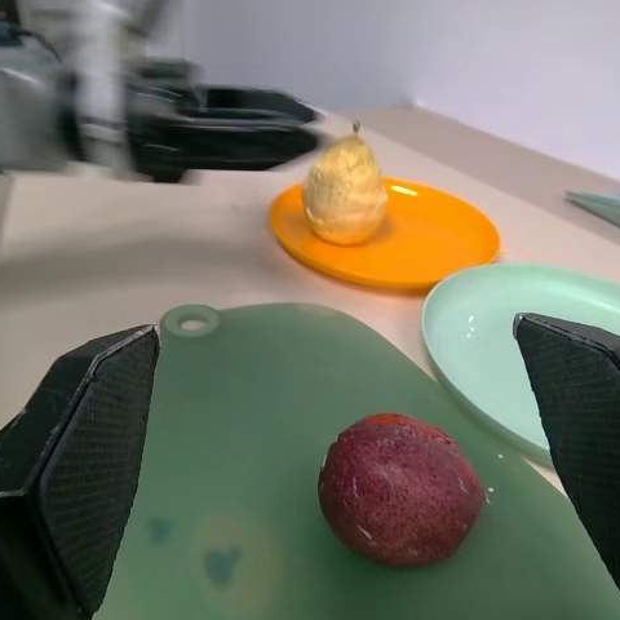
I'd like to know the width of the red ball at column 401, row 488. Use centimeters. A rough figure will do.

Looks like 6 centimeters.

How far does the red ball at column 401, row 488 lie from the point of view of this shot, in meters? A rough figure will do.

Somewhere near 0.19 meters.

